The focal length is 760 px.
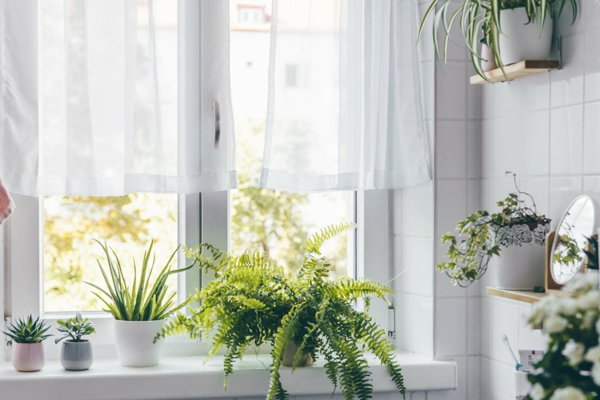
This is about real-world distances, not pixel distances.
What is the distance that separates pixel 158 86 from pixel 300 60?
39 cm

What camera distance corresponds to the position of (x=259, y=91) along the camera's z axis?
2.17m

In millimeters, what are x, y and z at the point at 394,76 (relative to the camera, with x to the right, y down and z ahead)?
(258, -338, 2112)

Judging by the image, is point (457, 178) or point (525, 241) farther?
point (457, 178)

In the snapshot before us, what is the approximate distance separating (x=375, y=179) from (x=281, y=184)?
27 centimetres

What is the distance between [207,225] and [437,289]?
0.66 meters

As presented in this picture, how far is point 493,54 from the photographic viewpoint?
1.86 m

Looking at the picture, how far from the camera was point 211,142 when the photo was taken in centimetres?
204

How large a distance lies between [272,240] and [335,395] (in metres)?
0.48

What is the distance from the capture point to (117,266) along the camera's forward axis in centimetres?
202

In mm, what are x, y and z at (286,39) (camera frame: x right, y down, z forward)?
(-38, -432, 2059)

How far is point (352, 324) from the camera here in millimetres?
1886

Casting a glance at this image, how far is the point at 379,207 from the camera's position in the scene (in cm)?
228

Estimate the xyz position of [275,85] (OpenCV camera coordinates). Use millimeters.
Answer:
(-65, -310, 2057)

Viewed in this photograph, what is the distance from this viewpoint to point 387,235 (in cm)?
228

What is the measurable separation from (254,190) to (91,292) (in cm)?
54

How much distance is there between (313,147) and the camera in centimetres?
207

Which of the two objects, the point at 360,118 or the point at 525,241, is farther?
the point at 360,118

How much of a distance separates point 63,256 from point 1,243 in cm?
17

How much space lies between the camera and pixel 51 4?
6.32 feet
